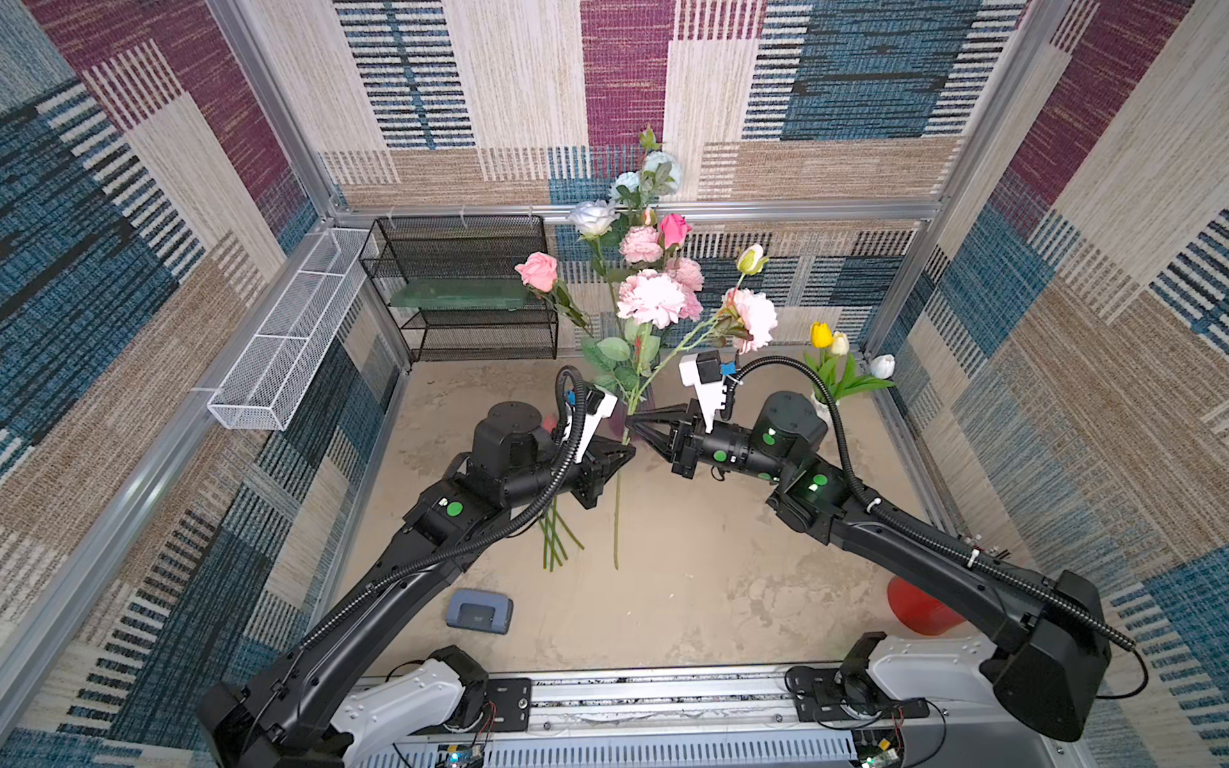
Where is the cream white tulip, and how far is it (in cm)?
(840, 344), 82.8 cm
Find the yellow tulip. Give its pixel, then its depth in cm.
(821, 336), 83.3 cm
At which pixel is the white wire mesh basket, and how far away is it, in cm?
(307, 309), 83.2 cm
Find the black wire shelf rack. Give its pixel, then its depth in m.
(456, 283), 1.089 m
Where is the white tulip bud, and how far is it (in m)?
(883, 365), 0.783 m
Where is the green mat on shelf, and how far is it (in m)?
(427, 292), 0.995 m
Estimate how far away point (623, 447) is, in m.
0.639
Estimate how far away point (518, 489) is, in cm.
54.4
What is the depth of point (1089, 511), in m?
0.693
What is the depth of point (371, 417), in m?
1.110
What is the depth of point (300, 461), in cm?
86.4
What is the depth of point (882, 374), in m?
0.794
